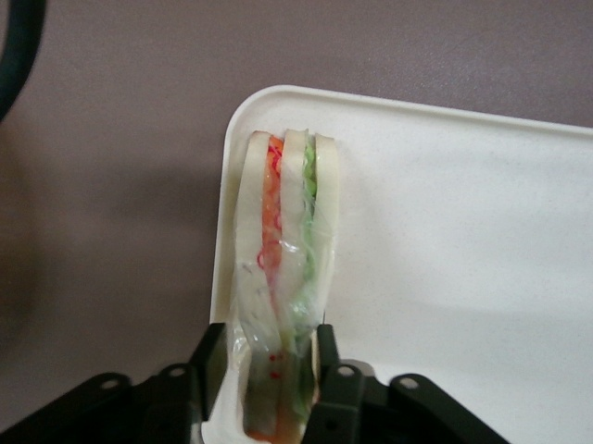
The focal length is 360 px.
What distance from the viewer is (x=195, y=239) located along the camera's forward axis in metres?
0.23

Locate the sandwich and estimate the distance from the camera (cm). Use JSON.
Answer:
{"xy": [283, 231], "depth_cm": 16.1}

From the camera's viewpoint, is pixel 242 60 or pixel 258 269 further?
pixel 242 60

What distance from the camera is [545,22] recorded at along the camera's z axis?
0.18 m

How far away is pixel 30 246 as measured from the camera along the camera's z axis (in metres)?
0.24

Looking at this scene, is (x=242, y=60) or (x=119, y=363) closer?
(x=242, y=60)

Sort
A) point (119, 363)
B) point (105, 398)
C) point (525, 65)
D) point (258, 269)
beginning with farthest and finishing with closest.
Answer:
point (119, 363), point (525, 65), point (258, 269), point (105, 398)

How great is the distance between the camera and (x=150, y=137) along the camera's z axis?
217 millimetres

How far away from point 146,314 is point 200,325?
0.04 m

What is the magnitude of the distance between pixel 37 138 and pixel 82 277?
3.69 inches

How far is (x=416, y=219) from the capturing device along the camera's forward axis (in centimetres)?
21.1

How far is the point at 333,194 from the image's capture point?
17.5 centimetres

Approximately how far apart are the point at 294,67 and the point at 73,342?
0.24m

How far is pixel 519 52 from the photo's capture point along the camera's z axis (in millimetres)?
188

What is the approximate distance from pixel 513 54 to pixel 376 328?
0.17 metres

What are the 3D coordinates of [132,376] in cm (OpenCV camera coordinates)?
(-12.2, 11.0, 26.2)

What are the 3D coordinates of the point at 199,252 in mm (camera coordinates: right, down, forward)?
(-64, 16, 232)

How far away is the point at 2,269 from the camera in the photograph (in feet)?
0.82
